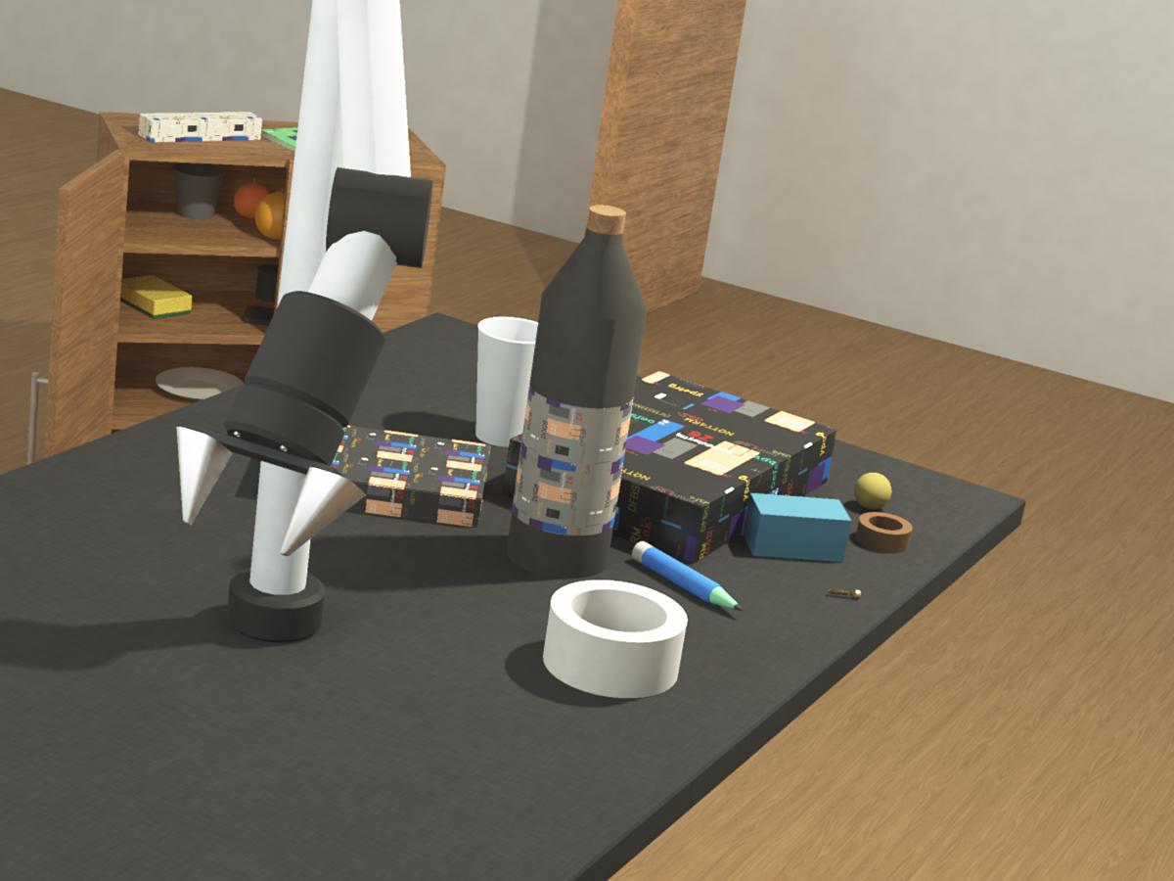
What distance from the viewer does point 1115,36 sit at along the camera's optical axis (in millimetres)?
5256

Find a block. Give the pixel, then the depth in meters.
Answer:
(796, 528), 1.996 meters

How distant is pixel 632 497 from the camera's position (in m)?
1.979

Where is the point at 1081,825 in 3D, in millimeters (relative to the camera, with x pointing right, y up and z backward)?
(753, -586, -3420)

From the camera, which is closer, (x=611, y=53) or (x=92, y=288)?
(x=92, y=288)

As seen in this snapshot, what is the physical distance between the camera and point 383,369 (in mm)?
2319

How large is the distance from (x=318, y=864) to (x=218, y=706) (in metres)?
0.213

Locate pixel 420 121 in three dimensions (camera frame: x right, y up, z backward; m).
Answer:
(-0.455, 0.868, -6.119)

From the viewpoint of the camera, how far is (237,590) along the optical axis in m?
1.716

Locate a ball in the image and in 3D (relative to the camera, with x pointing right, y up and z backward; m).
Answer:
(873, 490), at (0.271, -0.048, -2.123)

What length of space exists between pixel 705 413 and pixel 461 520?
1.022 ft

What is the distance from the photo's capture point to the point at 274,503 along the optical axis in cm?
168.9

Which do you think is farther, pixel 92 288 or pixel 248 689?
pixel 92 288

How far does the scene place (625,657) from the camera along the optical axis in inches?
66.89

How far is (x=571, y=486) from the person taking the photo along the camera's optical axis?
187.0 centimetres

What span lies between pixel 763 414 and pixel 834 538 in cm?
21.8

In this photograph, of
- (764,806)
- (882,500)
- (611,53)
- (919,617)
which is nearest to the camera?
(882,500)

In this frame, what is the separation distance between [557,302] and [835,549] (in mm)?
370

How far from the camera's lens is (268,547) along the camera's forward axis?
1.703m
